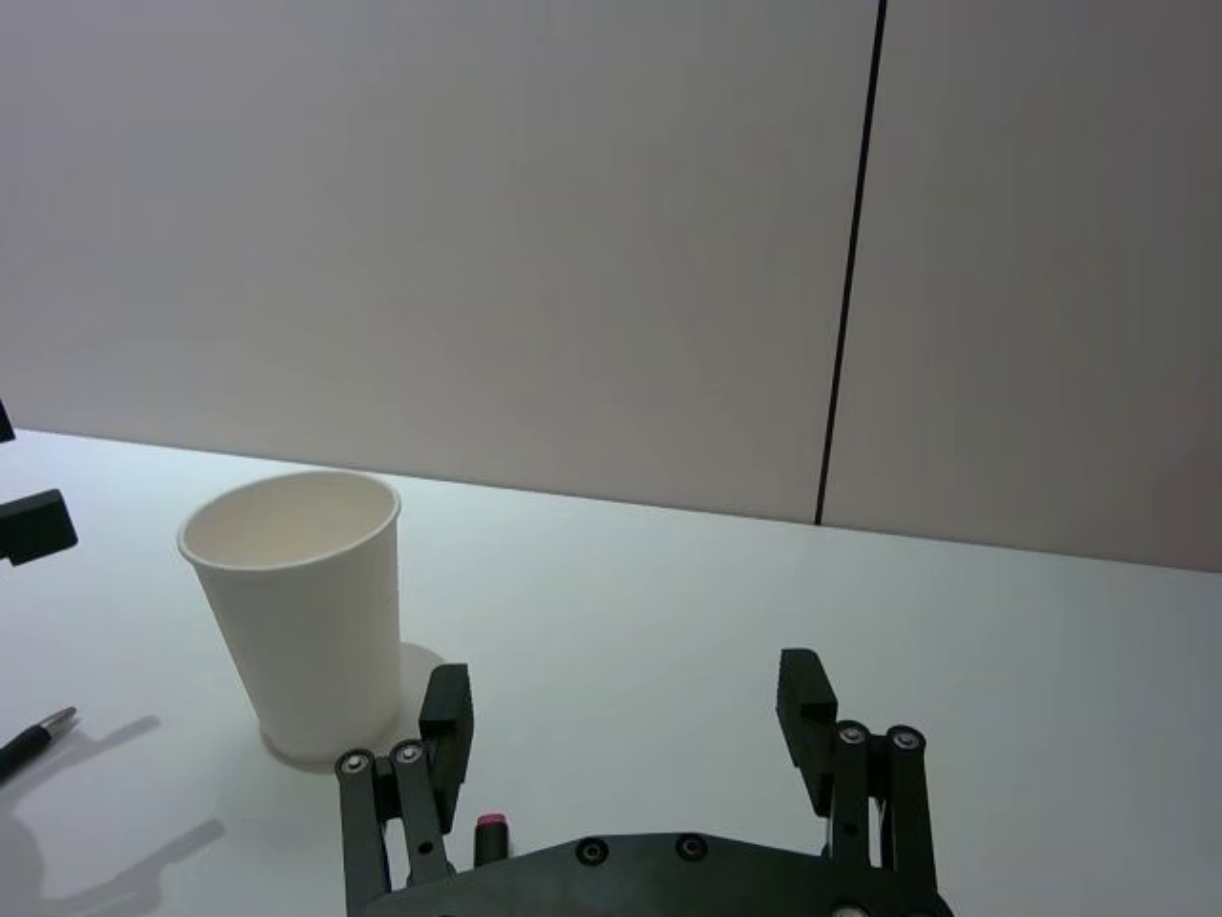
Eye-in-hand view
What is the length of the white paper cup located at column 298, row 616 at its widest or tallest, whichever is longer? Somewhere around 12.7 cm.
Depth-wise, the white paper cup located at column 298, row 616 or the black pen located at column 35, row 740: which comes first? The white paper cup, by the look of it.
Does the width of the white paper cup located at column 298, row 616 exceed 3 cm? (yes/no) yes
